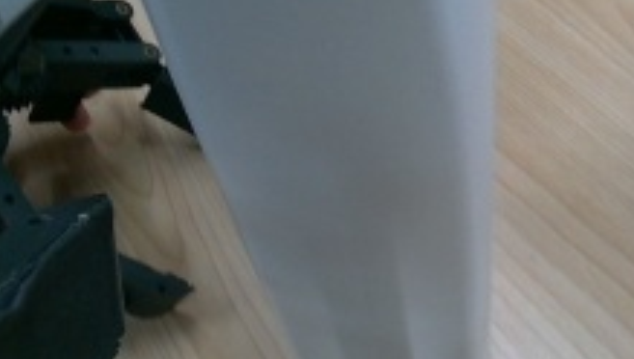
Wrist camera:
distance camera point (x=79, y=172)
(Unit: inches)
about 11.5 inches
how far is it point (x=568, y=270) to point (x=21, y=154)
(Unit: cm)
about 25.0 centimeters
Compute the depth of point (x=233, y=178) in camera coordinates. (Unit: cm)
about 10.8 centimeters
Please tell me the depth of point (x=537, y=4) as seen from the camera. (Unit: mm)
about 309 millimeters
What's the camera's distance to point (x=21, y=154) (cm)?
about 30.7 centimeters
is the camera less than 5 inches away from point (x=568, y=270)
no
